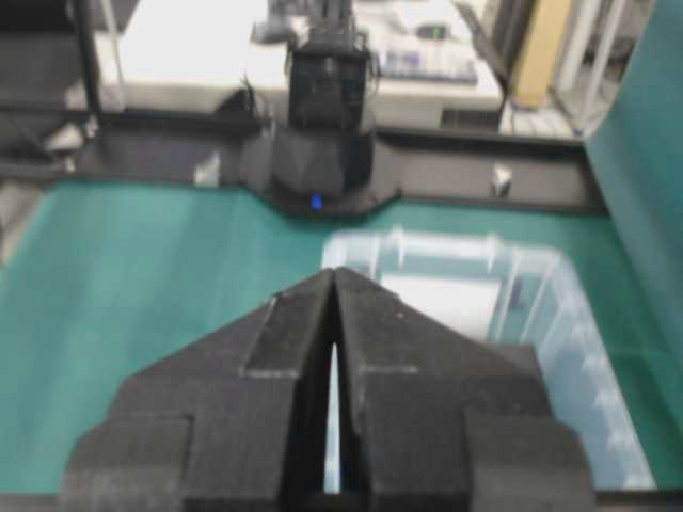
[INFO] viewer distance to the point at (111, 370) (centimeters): 60.8
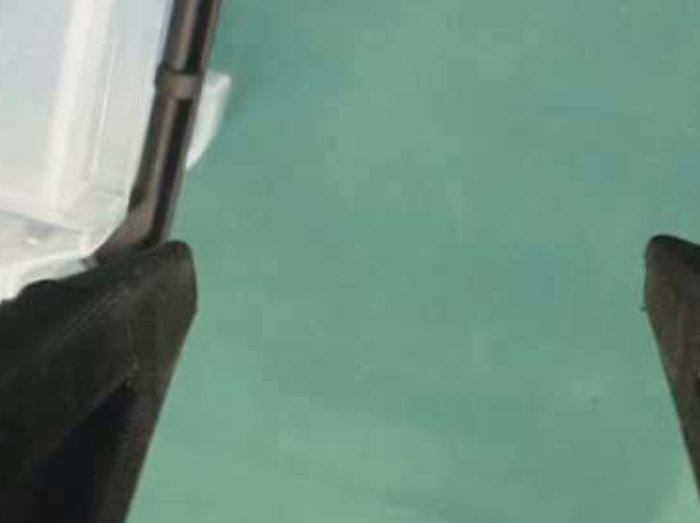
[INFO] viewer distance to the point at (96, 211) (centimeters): 21.2
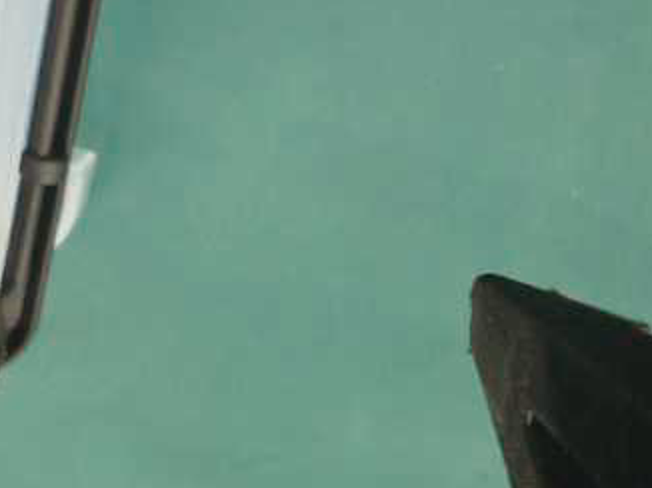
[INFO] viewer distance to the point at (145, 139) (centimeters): 36.5
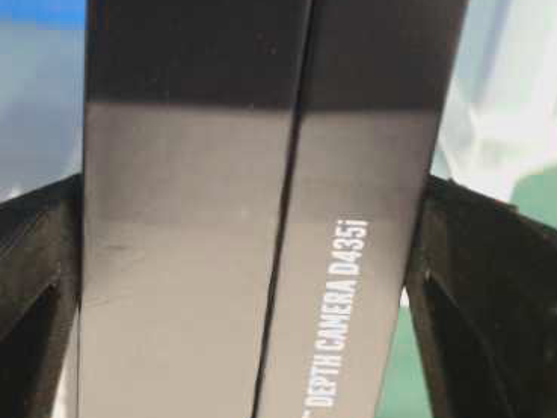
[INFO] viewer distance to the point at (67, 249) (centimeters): 14.1
